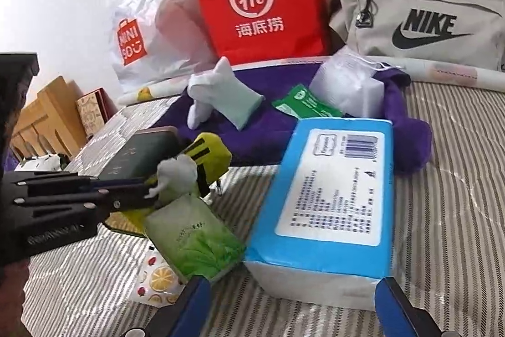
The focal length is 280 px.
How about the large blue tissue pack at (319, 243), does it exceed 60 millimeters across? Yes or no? yes
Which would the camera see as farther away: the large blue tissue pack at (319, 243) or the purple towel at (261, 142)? the purple towel
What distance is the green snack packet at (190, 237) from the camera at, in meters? 0.20 meters
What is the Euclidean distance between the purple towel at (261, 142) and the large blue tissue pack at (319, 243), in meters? 0.16 meters
